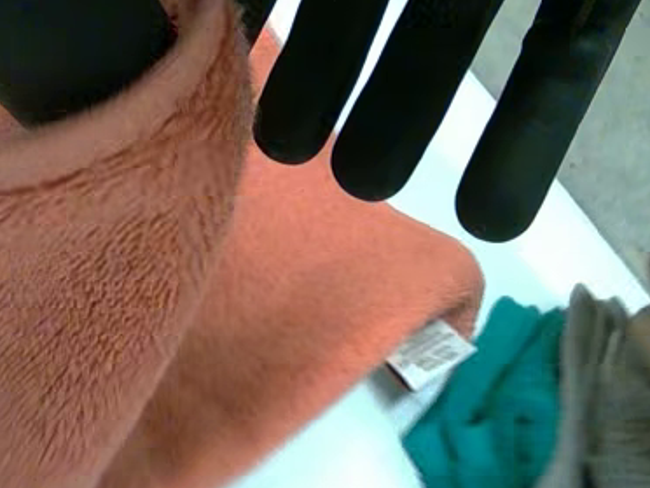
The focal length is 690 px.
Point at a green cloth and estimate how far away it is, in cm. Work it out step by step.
Location: (483, 443)
Opposite edges: (442, 394), (547, 460)
Span in the image = sqrt((547 - 442)^2 + (460 - 394)^2) = 124 px
Real span: about 5.6 cm
Distance = focal length * real span / span in the image = 690 * 5.6 / 124 = 31.2 cm
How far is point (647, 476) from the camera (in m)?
0.251
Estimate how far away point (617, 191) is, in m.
0.619
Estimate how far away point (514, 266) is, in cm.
47.5
